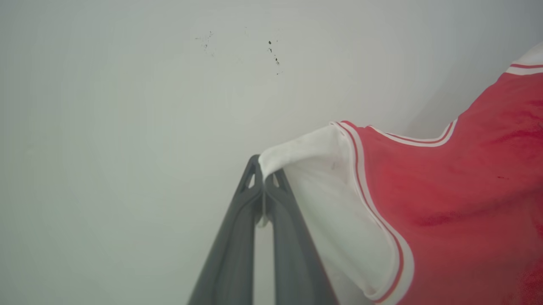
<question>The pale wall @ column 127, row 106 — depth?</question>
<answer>0.308 meters</answer>
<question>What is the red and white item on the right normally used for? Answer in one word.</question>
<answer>Wearing</answer>
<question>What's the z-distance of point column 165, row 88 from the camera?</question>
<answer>0.320 meters</answer>
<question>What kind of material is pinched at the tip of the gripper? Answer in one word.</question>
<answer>Fabric</answer>
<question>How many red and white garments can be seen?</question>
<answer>There is one red and white garment.</answer>
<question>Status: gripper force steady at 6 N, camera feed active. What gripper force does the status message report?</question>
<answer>The reported gripper force is 6 N.</answer>
